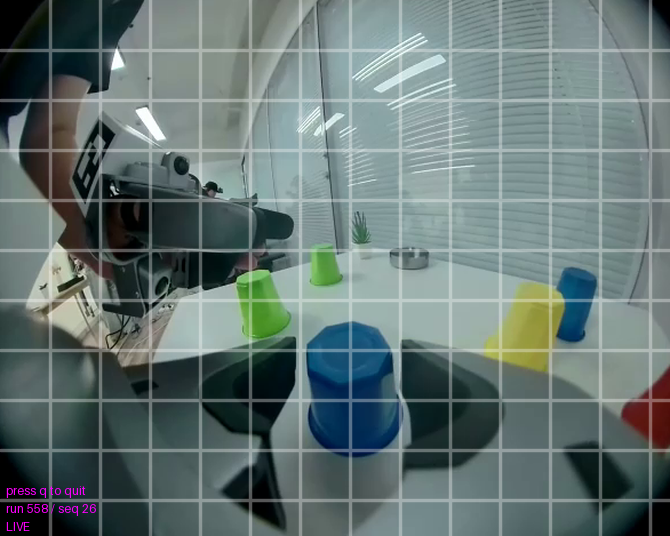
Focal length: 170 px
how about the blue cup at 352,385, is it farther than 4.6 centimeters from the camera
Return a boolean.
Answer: true
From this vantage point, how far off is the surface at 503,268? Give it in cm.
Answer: 31.9 centimeters
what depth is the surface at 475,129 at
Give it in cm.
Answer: 26.4 centimeters
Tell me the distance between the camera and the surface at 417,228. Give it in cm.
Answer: 49.6 centimeters
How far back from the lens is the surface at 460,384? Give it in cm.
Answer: 4.7 centimeters
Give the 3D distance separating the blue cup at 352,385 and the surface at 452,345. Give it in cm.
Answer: 15.9 centimeters
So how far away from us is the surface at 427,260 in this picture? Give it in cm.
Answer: 37.7 centimeters
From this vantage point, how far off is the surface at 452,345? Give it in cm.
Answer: 16.1 centimeters
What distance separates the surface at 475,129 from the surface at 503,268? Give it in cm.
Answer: 35.0 centimeters
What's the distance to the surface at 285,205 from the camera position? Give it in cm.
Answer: 139.1 centimeters
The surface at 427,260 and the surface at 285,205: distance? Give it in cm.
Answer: 130.7 centimeters
